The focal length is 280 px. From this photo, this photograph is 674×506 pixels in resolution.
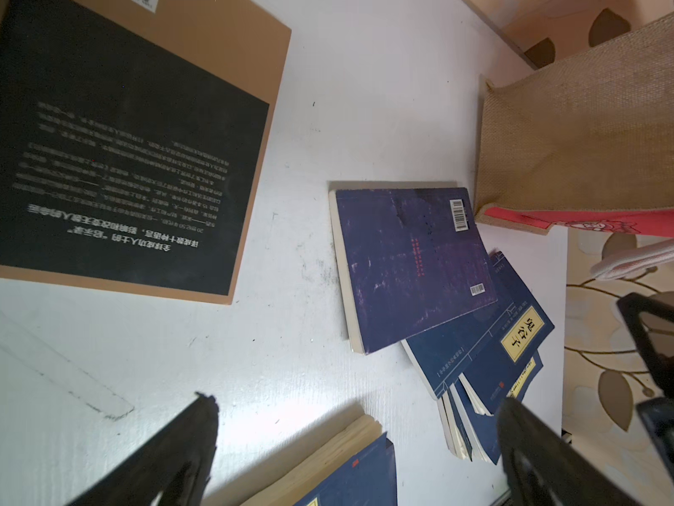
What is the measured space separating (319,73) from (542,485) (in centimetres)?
29.5

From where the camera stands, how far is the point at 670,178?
0.24m

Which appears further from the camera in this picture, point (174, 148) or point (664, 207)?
point (664, 207)

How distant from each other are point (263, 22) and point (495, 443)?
1.620 feet

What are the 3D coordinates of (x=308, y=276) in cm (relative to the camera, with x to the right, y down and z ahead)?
(-2.5, 2.0, 25.8)

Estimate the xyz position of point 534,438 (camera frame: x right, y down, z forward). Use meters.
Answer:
(0.053, 0.046, 0.072)

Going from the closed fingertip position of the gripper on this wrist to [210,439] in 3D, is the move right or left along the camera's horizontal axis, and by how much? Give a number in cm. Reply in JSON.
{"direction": "left", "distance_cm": 4.8}

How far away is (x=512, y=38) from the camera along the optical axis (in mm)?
467

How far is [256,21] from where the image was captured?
0.21 metres

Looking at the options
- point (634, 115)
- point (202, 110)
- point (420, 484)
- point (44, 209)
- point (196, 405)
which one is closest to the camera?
point (196, 405)

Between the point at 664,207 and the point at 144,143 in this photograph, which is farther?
the point at 664,207

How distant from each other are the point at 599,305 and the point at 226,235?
76.9 centimetres

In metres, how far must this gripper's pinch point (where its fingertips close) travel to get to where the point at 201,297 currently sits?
0.14

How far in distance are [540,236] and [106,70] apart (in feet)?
2.04

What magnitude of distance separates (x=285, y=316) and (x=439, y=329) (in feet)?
0.58

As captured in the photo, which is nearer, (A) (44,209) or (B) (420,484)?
(A) (44,209)

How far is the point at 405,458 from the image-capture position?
32.7 centimetres

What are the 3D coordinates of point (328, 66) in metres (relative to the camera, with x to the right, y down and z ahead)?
(-0.007, -0.165, 0.266)

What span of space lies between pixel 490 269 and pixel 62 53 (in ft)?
1.43

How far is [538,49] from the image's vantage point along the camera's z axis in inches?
18.95

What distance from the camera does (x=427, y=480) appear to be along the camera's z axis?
1.145 ft

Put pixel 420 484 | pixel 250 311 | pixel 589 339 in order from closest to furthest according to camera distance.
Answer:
pixel 250 311, pixel 420 484, pixel 589 339

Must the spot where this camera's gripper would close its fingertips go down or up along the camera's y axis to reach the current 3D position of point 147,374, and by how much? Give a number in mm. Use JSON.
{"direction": "down", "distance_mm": 26}

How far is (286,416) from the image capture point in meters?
0.25

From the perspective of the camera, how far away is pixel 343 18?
27.5 centimetres

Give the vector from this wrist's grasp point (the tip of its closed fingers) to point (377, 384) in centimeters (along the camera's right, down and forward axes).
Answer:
(3.7, 8.3, 20.7)

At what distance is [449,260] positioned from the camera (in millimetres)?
322
